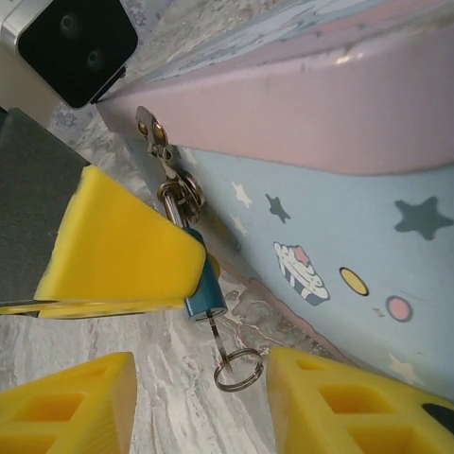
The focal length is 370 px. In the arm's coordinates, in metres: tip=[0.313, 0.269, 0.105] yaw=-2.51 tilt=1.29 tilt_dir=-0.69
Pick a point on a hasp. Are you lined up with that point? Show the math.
Hasp: at (149, 128)
Spot straight below the gripper: (350, 434)
Error right in the picture: about 0.011 m (measured parallel to the ground, though from here the point appears left of the landing spot)
Error up in the picture: about 0.059 m
Picture right, in the arm's axes = (cos(yaw), sin(yaw)) = (cos(-2.51), sin(-2.51)) = (-0.807, -0.590)
Picture up, in the arm's axes = (-sin(yaw), cos(yaw)) = (0.590, -0.807)
Move = error right * picture right + error up * picture up = 0.011 * (-0.807, -0.590) + 0.059 * (0.590, -0.807) = (0.026, -0.054) m
New position = tip + move = (0.313, 0.269) + (0.026, -0.054) = (0.339, 0.215) m
Length of the move = sqrt(0.026^2 + (-0.054)^2) = 0.060 m
Lined up (within 0.02 m)? 0.060 >= 0.02, so no
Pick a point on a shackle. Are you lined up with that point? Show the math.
Shackle: at (168, 200)
Spot straight below the gripper: (350, 434)
Error right in the picture: about 0.004 m
Error up in the picture: about 0.046 m
Picture right, in the arm's axes = (cos(yaw), sin(yaw)) = (cos(-2.51), sin(-2.51)) = (-0.807, -0.590)
Picture up, in the arm's axes = (-sin(yaw), cos(yaw)) = (0.590, -0.807)
Move = error right * picture right + error up * picture up = 0.004 * (-0.807, -0.590) + 0.046 * (0.590, -0.807) = (0.024, -0.039) m
New position = tip + move = (0.313, 0.269) + (0.024, -0.039) = (0.337, 0.230) m
Length of the move = sqrt(0.024^2 + (-0.039)^2) = 0.046 m
Lined up (within 0.02 m)? 0.046 >= 0.02, so no
